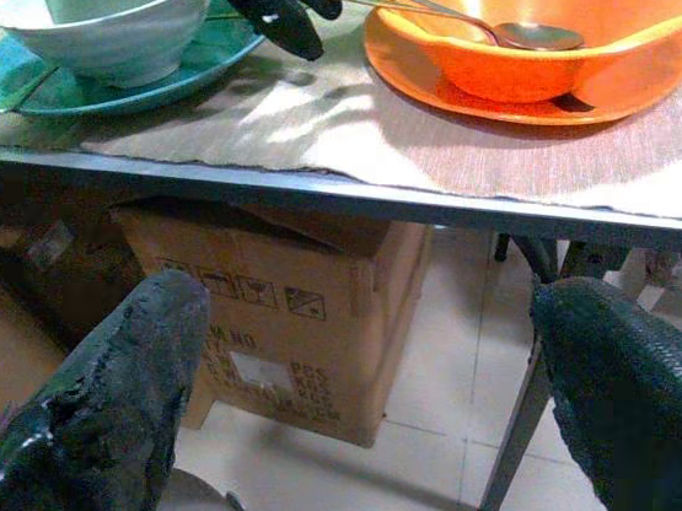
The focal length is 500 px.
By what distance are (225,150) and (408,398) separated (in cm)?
68.8

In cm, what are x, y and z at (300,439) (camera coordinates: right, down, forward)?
(-7.2, 32.2, 86.6)

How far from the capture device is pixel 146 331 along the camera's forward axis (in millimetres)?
72

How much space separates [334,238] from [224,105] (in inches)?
8.05

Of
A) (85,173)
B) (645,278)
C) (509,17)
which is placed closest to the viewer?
(85,173)

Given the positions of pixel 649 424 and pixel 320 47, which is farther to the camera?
pixel 320 47

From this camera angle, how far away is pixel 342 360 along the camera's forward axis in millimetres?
674

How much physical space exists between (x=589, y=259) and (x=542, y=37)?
16.0 centimetres

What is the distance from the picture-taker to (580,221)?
0.804 feet

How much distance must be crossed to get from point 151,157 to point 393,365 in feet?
2.055

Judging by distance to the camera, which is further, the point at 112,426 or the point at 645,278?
the point at 645,278

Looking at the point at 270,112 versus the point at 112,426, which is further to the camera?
the point at 270,112

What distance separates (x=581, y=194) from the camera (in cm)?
25.4

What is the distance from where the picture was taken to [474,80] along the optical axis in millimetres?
297

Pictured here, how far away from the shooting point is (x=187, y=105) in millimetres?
357

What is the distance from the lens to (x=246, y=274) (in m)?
0.599

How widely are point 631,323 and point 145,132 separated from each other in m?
0.329

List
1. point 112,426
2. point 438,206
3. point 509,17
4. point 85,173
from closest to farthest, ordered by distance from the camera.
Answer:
1. point 112,426
2. point 438,206
3. point 85,173
4. point 509,17

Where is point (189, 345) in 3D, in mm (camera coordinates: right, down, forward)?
(-26, 16, 86)

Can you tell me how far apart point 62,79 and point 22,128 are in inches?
1.82

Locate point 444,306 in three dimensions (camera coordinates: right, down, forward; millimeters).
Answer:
(204, 102, 985)

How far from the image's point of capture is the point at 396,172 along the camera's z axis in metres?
0.281

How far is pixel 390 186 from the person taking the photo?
10.81 inches
